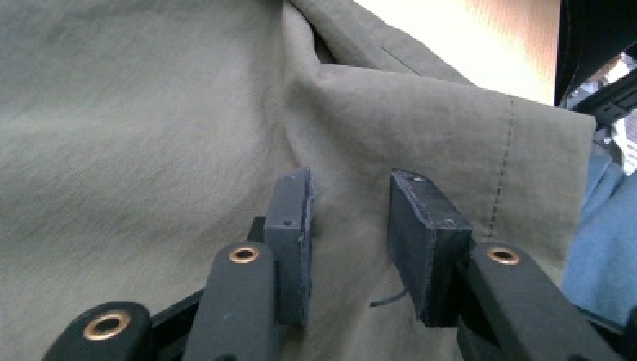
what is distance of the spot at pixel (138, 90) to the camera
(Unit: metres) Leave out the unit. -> 0.133
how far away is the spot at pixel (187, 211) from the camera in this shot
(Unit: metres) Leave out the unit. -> 0.124
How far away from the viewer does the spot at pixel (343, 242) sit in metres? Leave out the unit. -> 0.114
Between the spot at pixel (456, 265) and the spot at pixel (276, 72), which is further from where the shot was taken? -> spot at pixel (276, 72)
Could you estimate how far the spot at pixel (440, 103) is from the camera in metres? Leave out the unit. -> 0.105
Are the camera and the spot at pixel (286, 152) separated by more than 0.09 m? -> yes
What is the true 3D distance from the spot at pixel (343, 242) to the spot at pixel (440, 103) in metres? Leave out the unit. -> 0.052
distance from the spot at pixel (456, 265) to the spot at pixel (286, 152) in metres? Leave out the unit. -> 0.073
